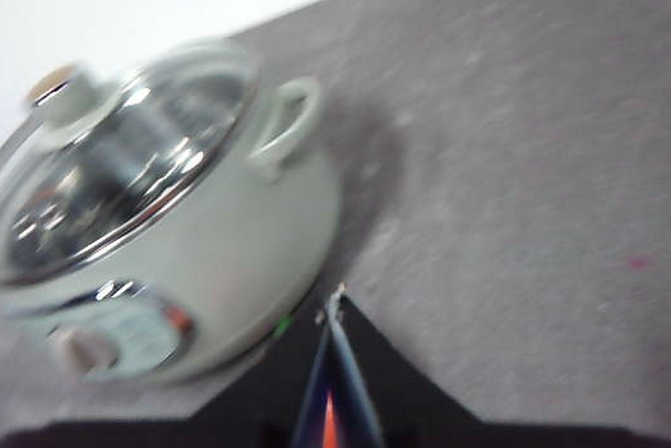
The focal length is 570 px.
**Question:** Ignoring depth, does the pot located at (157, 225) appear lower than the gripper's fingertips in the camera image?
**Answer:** No.

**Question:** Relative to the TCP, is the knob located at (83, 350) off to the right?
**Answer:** No.

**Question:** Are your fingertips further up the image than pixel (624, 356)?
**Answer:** Yes.

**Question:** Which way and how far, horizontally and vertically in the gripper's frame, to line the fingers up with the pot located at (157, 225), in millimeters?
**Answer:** Left by 92 millimeters / down by 53 millimeters.

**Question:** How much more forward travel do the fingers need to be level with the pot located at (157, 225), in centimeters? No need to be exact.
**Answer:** ~17 centimeters.

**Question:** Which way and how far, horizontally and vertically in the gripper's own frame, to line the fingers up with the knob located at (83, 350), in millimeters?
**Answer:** Left by 142 millimeters / down by 130 millimeters.

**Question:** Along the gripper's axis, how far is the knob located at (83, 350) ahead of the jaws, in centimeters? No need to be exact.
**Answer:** ~16 centimeters.

